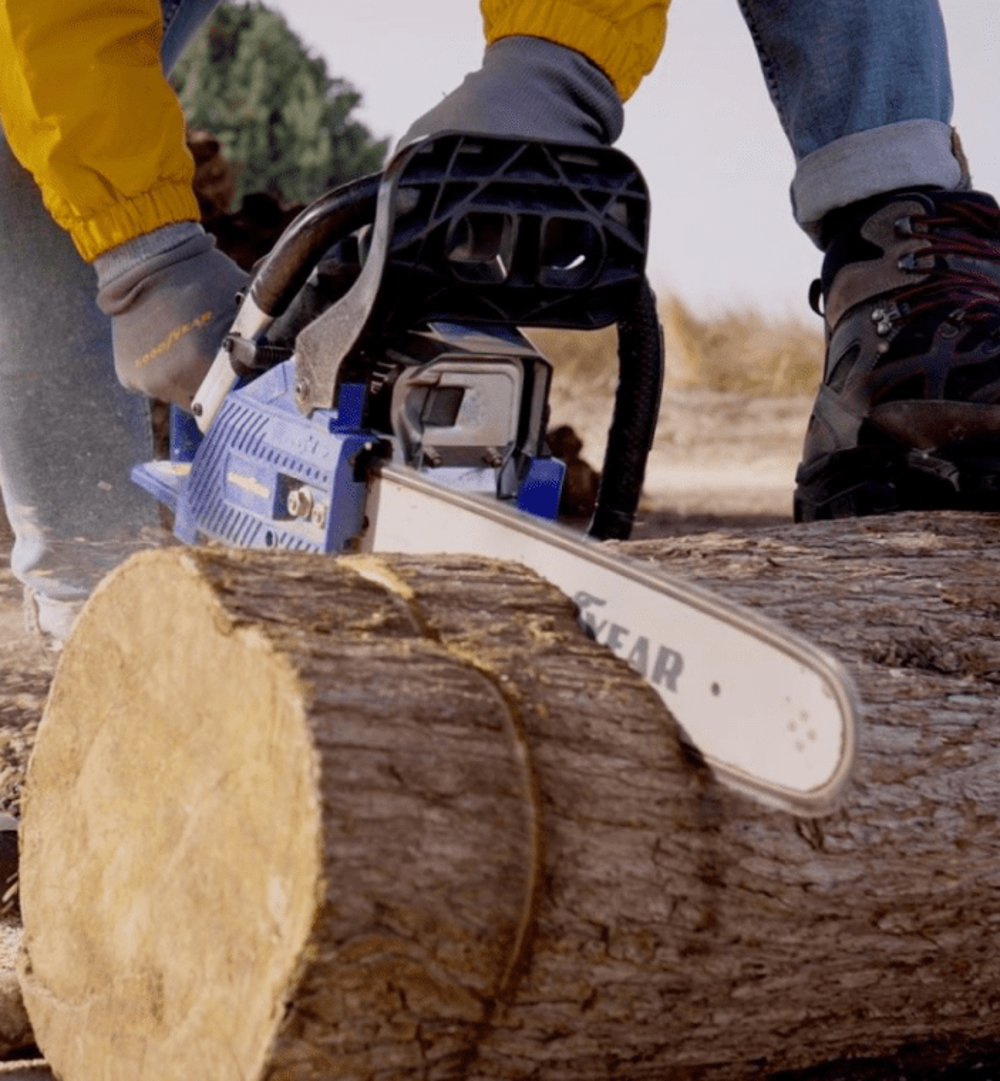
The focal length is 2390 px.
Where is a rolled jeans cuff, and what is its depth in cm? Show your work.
Position in the image: (875, 168)
Edges: (793, 194), (953, 142)
Span in pixels = sqrt((953 - 793)^2 + (194 - 142)^2) = 168 px
Physical span: about 12.3 cm
Depth = focal length * physical span / span in pixels = 2390 * 12.3 / 168 = 175.0 cm
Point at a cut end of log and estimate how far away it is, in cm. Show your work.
Position in the image: (167, 834)
Edges: (158, 1077), (175, 556)
Span in pixels = sqrt((175 - 158)^2 + (1077 - 556)^2) = 521 px
Physical span: about 25.9 cm
Depth = focal length * physical span / span in pixels = 2390 * 25.9 / 521 = 118.8 cm
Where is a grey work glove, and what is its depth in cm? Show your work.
Position in the image: (531, 98)
Edges: (411, 127), (616, 93)
Span in pixels = sqrt((616 - 411)^2 + (127 - 93)^2) = 208 px
Physical span: about 13.5 cm
Depth = focal length * physical span / span in pixels = 2390 * 13.5 / 208 = 155.1 cm
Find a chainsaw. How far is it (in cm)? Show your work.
Position in the image: (464, 418)
Edges: (288, 231), (845, 783)
Span in pixels = sqrt((845 - 288)^2 + (783 - 231)^2) = 784 px
Physical span: about 48.7 cm
Depth = focal length * physical span / span in pixels = 2390 * 48.7 / 784 = 148.5 cm
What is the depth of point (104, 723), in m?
1.257
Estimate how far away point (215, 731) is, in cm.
115.8
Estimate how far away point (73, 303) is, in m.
2.021
